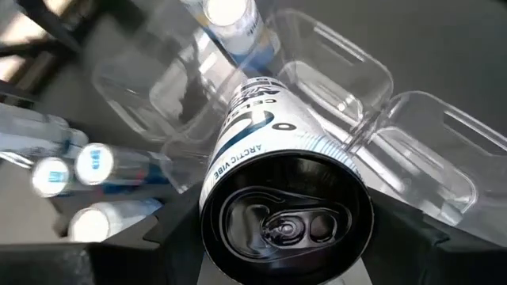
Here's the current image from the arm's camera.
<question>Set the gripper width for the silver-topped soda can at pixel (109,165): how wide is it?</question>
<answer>about 5.0 centimeters</answer>
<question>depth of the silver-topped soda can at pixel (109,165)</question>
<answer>about 31.5 centimeters</answer>
